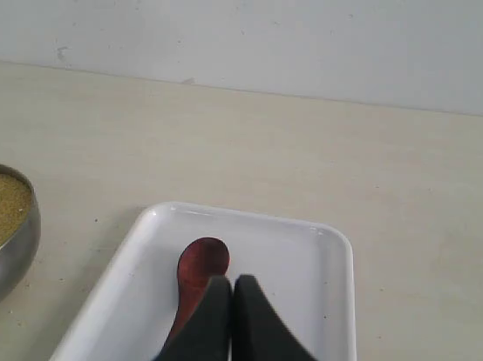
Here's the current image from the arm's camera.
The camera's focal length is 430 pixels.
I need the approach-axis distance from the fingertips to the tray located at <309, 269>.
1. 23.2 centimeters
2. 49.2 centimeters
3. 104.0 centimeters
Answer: 1
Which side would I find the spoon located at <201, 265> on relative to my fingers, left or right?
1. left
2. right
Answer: 1
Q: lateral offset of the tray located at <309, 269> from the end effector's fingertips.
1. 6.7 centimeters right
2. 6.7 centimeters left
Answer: 1
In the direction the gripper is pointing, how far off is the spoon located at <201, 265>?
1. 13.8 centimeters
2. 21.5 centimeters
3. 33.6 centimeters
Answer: 2
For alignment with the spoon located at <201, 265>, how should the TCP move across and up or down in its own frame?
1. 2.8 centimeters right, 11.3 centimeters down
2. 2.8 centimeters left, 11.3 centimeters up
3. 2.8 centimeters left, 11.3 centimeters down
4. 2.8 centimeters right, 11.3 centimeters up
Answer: 3
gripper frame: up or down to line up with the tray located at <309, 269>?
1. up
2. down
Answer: 2
